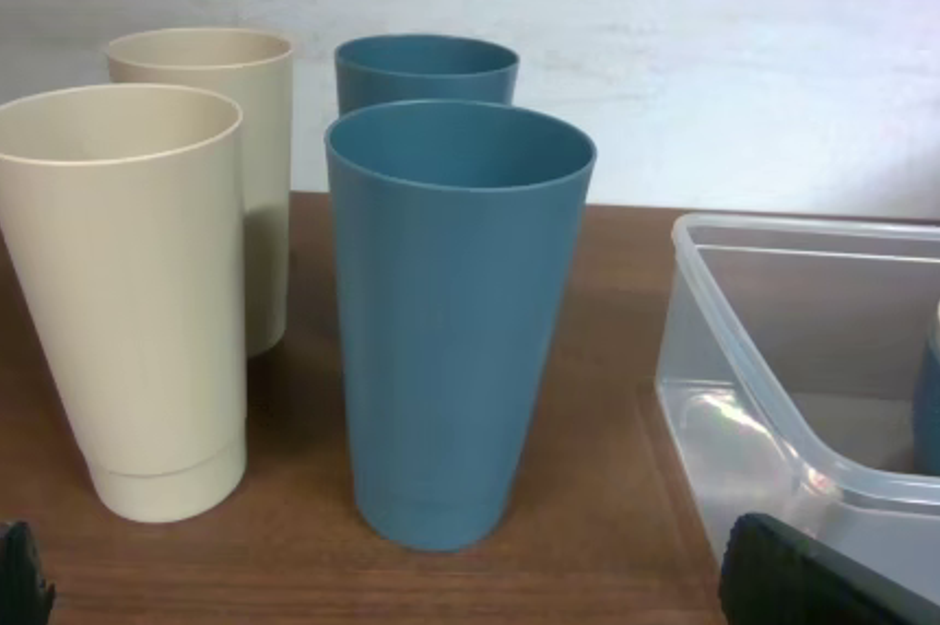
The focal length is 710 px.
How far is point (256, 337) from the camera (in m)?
0.404
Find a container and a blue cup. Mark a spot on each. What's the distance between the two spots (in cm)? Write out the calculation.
Container: pixel (805, 296), depth ~ 36.4 cm
Blue cup: pixel (488, 151), depth ~ 27.6 cm
Gap across the image ~ 18.5 cm
Depth gap = 36.4 - 27.6 = 8.8 cm
Total distance = sqrt(gap across the image**2 + depth gap**2) = sqrt(18.5**2 + 8.8**2) = 20.5 cm
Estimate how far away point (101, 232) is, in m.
0.223
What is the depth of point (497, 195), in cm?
19.9
